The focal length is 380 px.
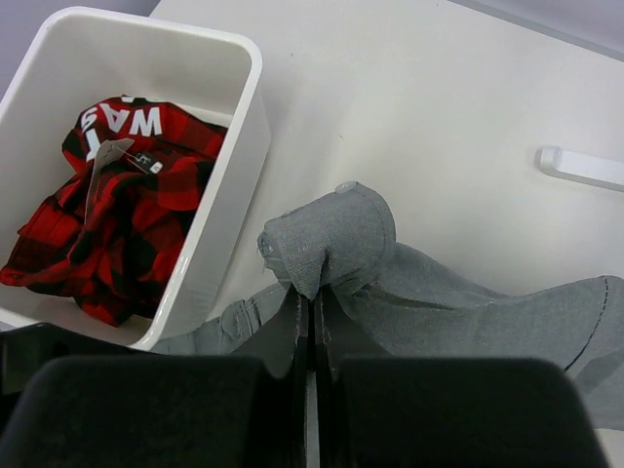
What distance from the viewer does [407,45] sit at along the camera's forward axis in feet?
1.846

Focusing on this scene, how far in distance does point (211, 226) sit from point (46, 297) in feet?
0.686

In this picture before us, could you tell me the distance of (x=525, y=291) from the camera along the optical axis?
0.461m

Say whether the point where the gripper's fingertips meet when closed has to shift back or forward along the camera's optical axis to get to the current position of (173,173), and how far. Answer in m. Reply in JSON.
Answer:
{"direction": "forward", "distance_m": 0.188}

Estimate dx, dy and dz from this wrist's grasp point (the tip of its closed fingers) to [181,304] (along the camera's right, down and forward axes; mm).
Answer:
(-127, 45, 217)

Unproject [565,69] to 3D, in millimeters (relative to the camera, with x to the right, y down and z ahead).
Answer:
(347, -234, 524)

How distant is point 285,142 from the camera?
549 mm

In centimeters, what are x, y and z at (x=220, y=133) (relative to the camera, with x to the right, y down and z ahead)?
(-11.4, -12.6, 45.6)

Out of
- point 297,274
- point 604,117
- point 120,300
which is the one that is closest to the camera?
point 297,274

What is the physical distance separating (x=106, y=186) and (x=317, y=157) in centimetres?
29.1

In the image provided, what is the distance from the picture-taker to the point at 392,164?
520 mm

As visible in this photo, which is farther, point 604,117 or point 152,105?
point 604,117

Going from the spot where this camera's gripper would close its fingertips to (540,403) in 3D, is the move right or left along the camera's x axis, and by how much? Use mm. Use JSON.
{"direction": "right", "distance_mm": 20}

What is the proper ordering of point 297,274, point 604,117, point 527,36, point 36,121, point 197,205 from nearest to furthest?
point 297,274 < point 197,205 < point 36,121 < point 604,117 < point 527,36

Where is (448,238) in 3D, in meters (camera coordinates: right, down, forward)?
(0.169, 0.000, 0.488)

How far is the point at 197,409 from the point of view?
0.031 meters

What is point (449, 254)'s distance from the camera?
0.482m

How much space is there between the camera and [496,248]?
18.79 inches

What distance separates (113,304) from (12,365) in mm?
318

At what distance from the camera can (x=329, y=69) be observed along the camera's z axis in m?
0.569

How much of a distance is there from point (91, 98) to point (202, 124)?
0.571 feet

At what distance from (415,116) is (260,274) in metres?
0.306

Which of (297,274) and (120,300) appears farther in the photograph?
(120,300)

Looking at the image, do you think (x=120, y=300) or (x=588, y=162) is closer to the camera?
(x=120, y=300)

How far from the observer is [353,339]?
8.6 cm

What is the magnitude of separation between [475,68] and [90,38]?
1.673ft

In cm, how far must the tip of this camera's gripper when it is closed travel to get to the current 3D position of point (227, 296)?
37.9
